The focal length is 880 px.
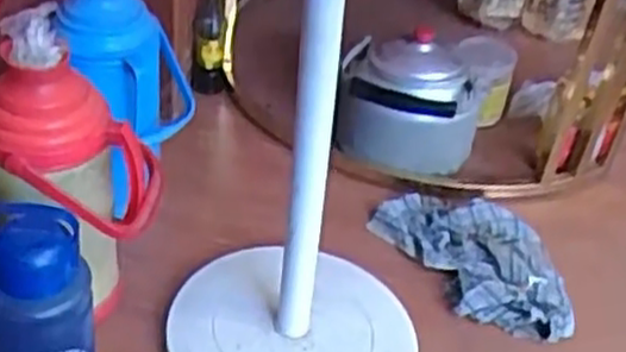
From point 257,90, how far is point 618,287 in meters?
0.62

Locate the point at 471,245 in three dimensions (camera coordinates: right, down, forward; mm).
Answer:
(215, 95, 1259)

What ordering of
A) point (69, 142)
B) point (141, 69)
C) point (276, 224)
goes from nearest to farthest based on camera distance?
point (69, 142) < point (141, 69) < point (276, 224)

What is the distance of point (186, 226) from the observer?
1.22 meters

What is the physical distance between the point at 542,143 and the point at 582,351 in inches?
15.41

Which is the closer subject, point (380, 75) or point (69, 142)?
point (69, 142)

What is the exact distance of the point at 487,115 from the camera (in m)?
1.50

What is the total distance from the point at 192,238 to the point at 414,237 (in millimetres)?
314

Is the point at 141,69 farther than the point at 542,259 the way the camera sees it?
No

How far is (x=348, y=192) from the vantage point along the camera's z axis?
1.33 metres

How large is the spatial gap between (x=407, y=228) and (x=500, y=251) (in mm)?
128

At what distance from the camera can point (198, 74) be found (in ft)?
4.84

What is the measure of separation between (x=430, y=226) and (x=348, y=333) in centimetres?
26.3

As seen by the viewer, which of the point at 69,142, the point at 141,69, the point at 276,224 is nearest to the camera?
the point at 69,142

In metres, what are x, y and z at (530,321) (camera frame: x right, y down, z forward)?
(0.270, 0.183, 1.170)

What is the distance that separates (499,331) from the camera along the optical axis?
1.16 metres

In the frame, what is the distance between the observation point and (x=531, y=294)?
1193 millimetres

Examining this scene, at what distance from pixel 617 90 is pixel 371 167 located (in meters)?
0.38

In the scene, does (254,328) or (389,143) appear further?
(389,143)

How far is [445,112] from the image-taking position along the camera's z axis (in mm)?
1303

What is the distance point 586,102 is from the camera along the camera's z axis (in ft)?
4.39

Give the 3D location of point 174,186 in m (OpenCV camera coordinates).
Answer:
(-0.198, 0.015, 1.245)

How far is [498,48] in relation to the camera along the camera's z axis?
1497mm
